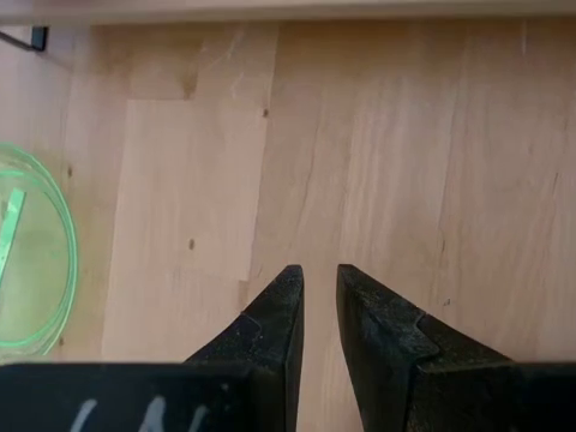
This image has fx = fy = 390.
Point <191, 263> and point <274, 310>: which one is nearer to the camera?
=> point <274, 310>
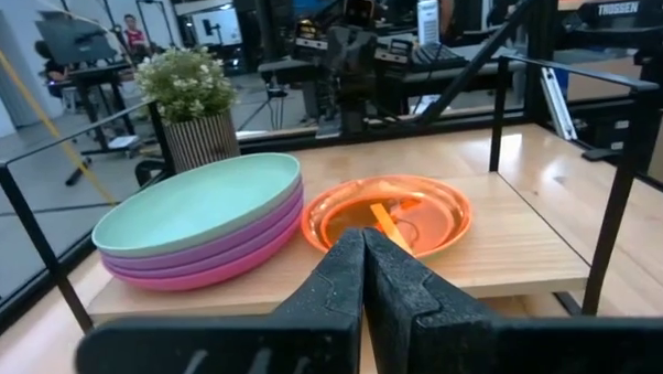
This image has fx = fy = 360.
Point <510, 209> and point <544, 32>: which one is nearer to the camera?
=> point <510, 209>
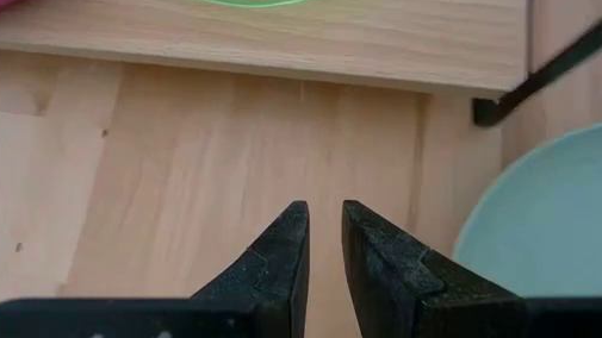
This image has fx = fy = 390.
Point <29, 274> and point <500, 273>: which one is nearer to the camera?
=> point <500, 273>
